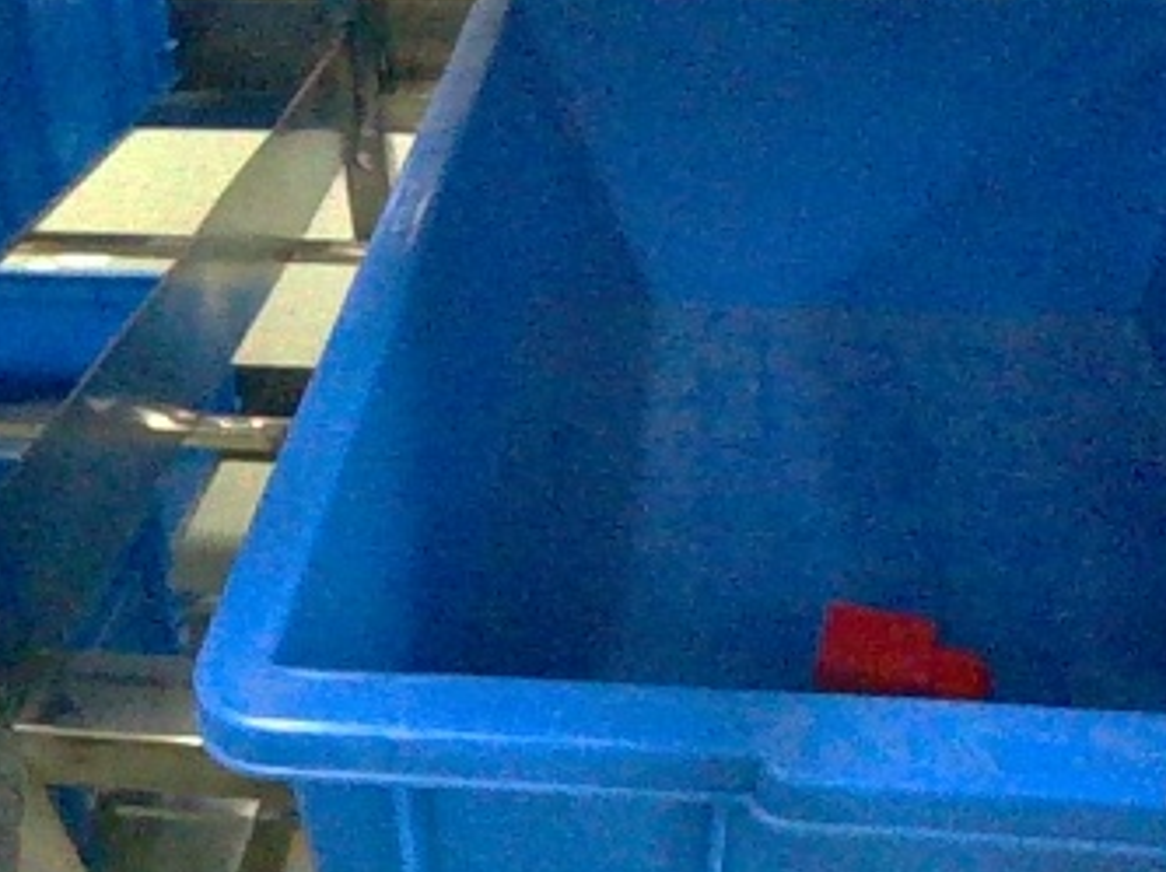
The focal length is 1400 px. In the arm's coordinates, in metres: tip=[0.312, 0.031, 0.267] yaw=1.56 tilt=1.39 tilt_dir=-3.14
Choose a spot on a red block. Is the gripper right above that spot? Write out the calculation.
Red block: at (898, 649)
Going straight down, the gripper lands: below the image
Offset right in the image ≈ 0.105 m
Offset up in the image ≈ 0.248 m
Image right, in the arm's axes = (cos(yaw), sin(yaw)) = (cos(1.56), sin(1.56)) = (0.011, 1.000)
Image up, in the arm's axes = (-sin(yaw), cos(yaw)) = (-1.000, 0.011)
Move = offset right * image right + offset up * image up = 0.105 * (0.011, 1.000) + 0.248 * (-1.000, 0.011) = (-0.247, 0.108) m
Goal = tip + move = (0.312, 0.031) + (-0.247, 0.108) = (0.065, 0.139) m
Length of the move = sqrt((-0.247)^2 + 0.108^2) = 0.270 m
Lined up (within 0.02 m)? 0.270 >= 0.02, so no
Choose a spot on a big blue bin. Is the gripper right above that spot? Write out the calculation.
Big blue bin: at (737, 772)
Going straight down, the gripper lands: below the image
Offset right in the image ≈ 0.028 m
Offset up in the image ≈ 0.099 m
Image right, in the arm's axes = (cos(yaw), sin(yaw)) = (cos(1.56), sin(1.56)) = (0.011, 1.000)
Image up, in the arm's axes = (-sin(yaw), cos(yaw)) = (-1.000, 0.011)
Move = offset right * image right + offset up * image up = 0.028 * (0.011, 1.000) + 0.099 * (-1.000, 0.011) = (-0.099, 0.029) m
Goal = tip + move = (0.312, 0.031) + (-0.099, 0.029) = (0.213, 0.060) m
Length of the move = sqrt((-0.099)^2 + 0.029^2) = 0.103 m
Lined up (within 0.02 m)? 0.103 >= 0.02, so no
